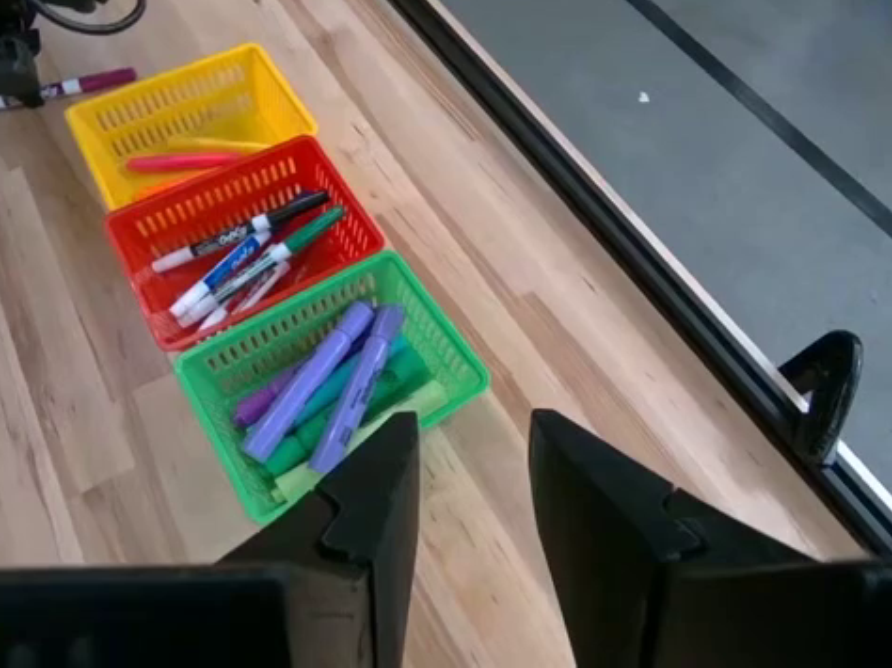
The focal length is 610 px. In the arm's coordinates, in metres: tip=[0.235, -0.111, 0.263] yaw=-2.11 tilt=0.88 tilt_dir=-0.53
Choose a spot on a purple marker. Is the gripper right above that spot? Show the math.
Purple marker: pixel (262, 441)
Spot straight below the gripper: (440, 600)
Gap right in the picture ≈ -0.103 m
Gap up in the picture ≈ 0.079 m
Picture right, in the arm's axes = (cos(yaw), sin(yaw)) = (cos(-2.11), sin(-2.11)) = (-0.513, -0.858)
Picture up, in the arm's axes = (-sin(yaw), cos(yaw)) = (0.858, -0.513)
Move = gap right * picture right + gap up * picture up = -0.103 * (-0.513, -0.858) + 0.079 * (0.858, -0.513) = (0.121, 0.048) m
Goal = tip + move = (0.235, -0.111) + (0.121, 0.048) = (0.356, -0.063) m
Distance to move = sqrt(0.121^2 + 0.048^2) = 0.130 m
Lined up (within 0.02 m)? 0.130 >= 0.02, so no
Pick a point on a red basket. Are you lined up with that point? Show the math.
Red basket: pixel (219, 198)
Spot straight below the gripper: (440, 600)
Gap right in the picture ≈ -0.155 m
Gap up in the picture ≈ 0.251 m
Picture right, in the arm's axes = (cos(yaw), sin(yaw)) = (cos(-2.11), sin(-2.11)) = (-0.513, -0.858)
Picture up, in the arm's axes = (-sin(yaw), cos(yaw)) = (0.858, -0.513)
Move = gap right * picture right + gap up * picture up = -0.155 * (-0.513, -0.858) + 0.251 * (0.858, -0.513) = (0.295, 0.004) m
Goal = tip + move = (0.235, -0.111) + (0.295, 0.004) = (0.530, -0.107) m
Distance to move = sqrt(0.295^2 + 0.004^2) = 0.295 m
Lined up (within 0.02 m)? 0.295 >= 0.02, so no
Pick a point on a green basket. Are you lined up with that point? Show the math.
Green basket: pixel (241, 358)
Spot straight below the gripper: (440, 600)
Gap right in the picture ≈ -0.123 m
Gap up in the picture ≈ 0.132 m
Picture right, in the arm's axes = (cos(yaw), sin(yaw)) = (cos(-2.11), sin(-2.11)) = (-0.513, -0.858)
Picture up, in the arm's axes = (-sin(yaw), cos(yaw)) = (0.858, -0.513)
Move = gap right * picture right + gap up * picture up = -0.123 * (-0.513, -0.858) + 0.132 * (0.858, -0.513) = (0.176, 0.038) m
Goal = tip + move = (0.235, -0.111) + (0.176, 0.038) = (0.411, -0.073) m
Distance to move = sqrt(0.176^2 + 0.038^2) = 0.180 m
Lined up (within 0.02 m)? 0.180 >= 0.02, so no
